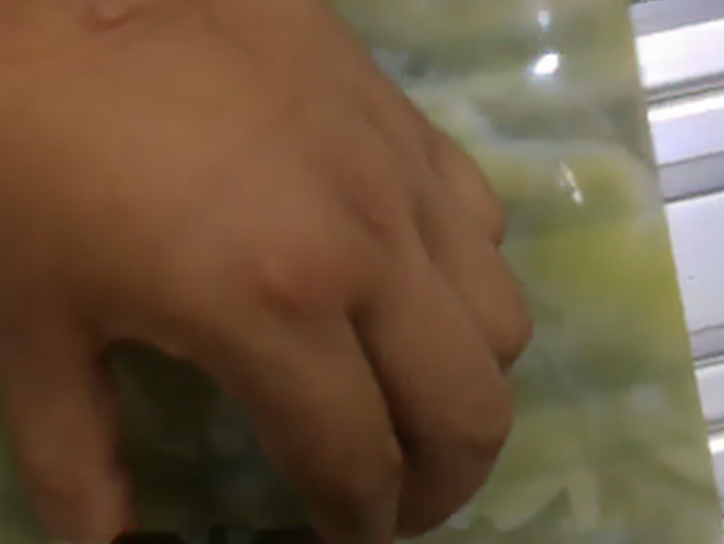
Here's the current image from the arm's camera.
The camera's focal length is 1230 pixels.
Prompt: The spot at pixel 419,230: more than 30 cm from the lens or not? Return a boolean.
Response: false

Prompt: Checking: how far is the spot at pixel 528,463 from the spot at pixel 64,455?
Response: Roughly 11.4 cm.

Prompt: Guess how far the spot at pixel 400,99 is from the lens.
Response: It's 25.3 cm away.

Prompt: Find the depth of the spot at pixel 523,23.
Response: Depth: 28.8 cm.

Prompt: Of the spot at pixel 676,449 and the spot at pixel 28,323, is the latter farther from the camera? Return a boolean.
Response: false

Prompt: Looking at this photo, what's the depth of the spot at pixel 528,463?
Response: The camera is 29.9 cm from the spot at pixel 528,463.

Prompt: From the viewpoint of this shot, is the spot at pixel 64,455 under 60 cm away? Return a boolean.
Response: true

